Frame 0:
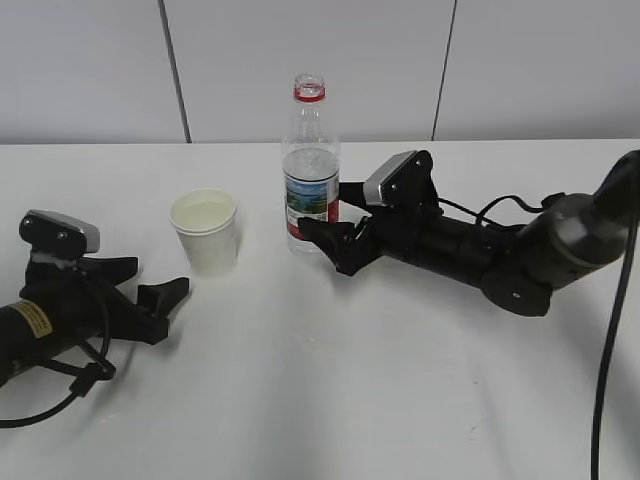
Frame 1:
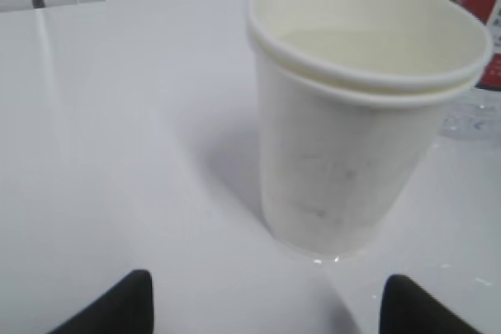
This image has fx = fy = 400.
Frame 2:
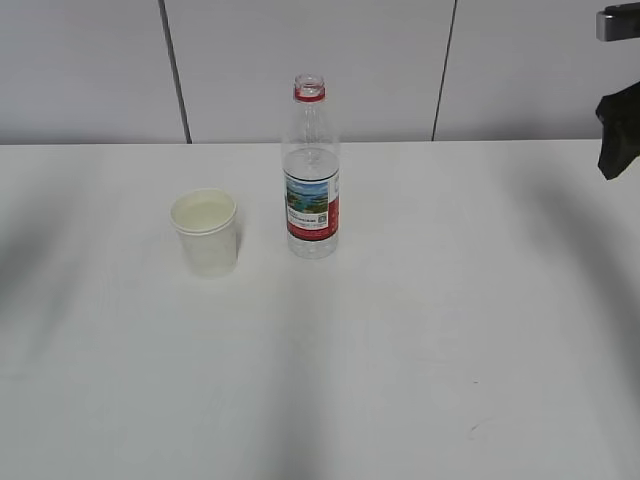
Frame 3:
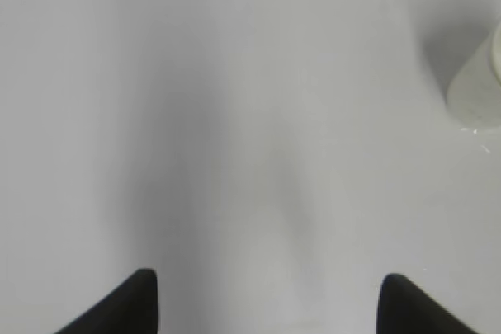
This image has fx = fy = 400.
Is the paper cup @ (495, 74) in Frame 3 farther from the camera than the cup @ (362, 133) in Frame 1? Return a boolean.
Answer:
True
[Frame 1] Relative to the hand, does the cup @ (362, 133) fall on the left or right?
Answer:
right
